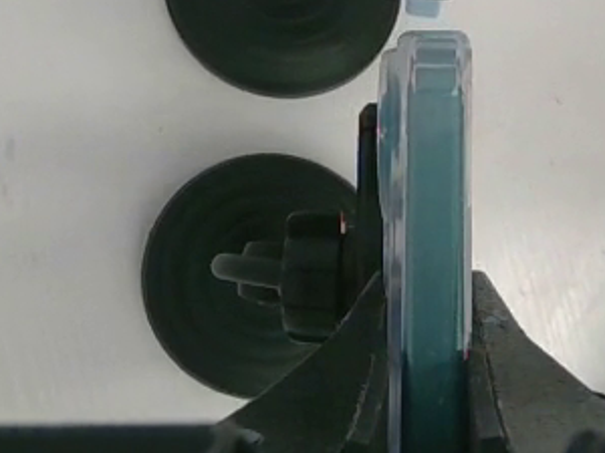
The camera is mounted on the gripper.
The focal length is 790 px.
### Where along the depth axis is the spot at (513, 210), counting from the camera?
I'd estimate 38.4 centimeters.

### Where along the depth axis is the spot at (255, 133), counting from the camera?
I'd estimate 38.1 centimeters.

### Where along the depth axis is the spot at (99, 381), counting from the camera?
I'd estimate 37.1 centimeters.

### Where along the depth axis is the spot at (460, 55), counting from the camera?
I'd estimate 11.0 centimeters.

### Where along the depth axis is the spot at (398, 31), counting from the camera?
I'd estimate 38.6 centimeters.

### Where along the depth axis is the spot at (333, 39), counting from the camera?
I'd estimate 36.9 centimeters.

